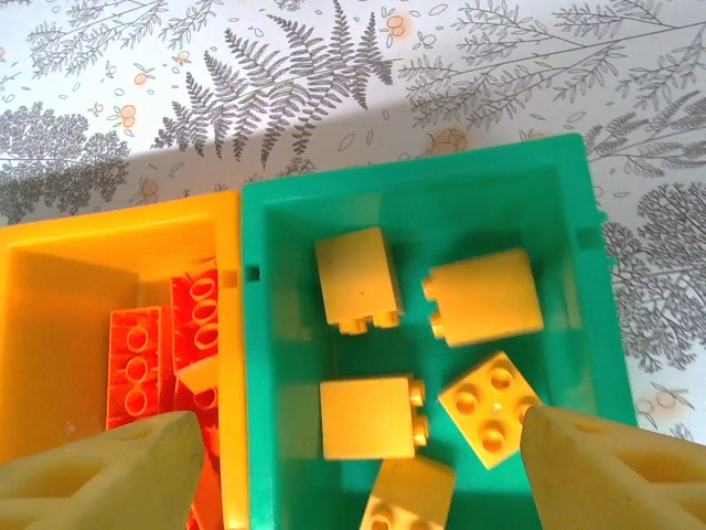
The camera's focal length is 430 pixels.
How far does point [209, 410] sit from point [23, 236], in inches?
roughly 4.4 in

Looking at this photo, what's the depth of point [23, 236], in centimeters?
roughly 18.4 cm

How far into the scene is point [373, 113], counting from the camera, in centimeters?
roughly 24.1 cm

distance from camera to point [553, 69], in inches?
roughly 8.7 in

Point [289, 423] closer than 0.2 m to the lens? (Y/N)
Y

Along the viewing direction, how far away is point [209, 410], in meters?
roughly 0.206 m

